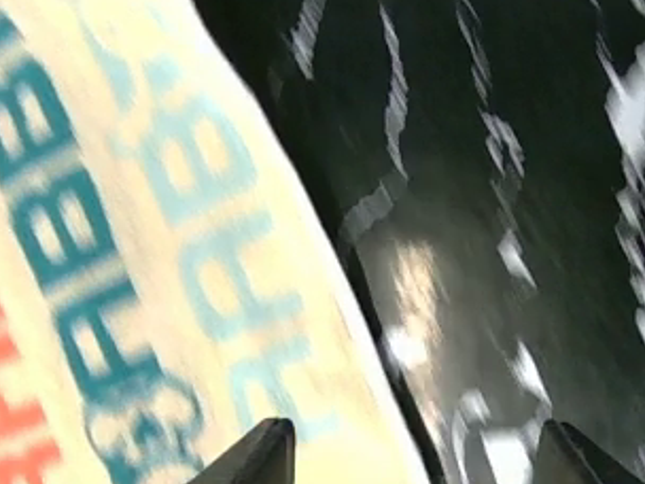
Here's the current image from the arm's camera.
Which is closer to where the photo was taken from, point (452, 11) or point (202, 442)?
point (452, 11)
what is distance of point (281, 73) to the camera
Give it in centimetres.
26.5
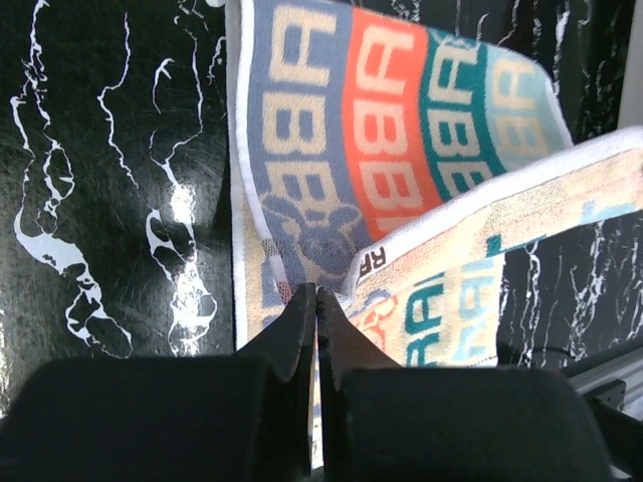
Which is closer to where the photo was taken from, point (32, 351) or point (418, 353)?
point (32, 351)
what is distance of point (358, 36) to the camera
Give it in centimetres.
23.0
